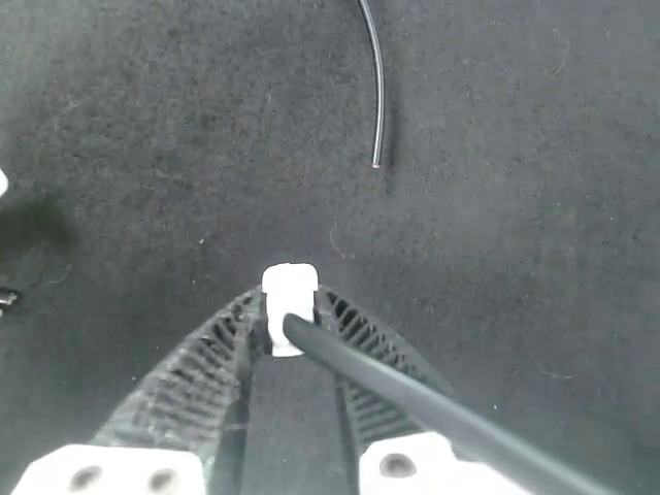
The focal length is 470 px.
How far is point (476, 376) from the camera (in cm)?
17.9
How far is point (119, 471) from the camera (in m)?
0.072
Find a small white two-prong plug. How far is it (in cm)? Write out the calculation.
Pixel: (288, 301)
Endpoints: (266, 309), (312, 309)
Size in the image = 312 - 266 = 46 px
True size: about 1.2 cm
Distance = focal length * true size / size in the image = 470 * 1.2 / 46 = 12.3 cm
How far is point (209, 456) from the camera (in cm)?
7.8
